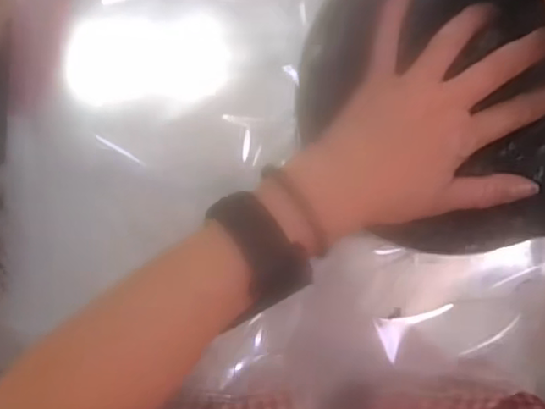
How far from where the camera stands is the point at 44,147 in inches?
17.28

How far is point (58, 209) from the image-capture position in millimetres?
447

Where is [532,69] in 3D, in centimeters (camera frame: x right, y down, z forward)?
(14.3, -7.4, 37.8)

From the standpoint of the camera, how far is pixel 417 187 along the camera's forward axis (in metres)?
0.355

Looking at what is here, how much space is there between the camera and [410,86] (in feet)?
1.252

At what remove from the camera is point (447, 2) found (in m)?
0.384

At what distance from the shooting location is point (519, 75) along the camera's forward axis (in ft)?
1.238

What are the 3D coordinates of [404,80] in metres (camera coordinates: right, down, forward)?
(0.074, -0.070, 0.384)

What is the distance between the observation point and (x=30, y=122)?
43.3 centimetres

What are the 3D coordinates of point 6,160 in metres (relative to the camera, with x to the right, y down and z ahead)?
(-0.189, -0.030, 0.433)

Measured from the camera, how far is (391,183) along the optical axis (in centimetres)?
35.1

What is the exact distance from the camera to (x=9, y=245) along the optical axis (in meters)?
0.443
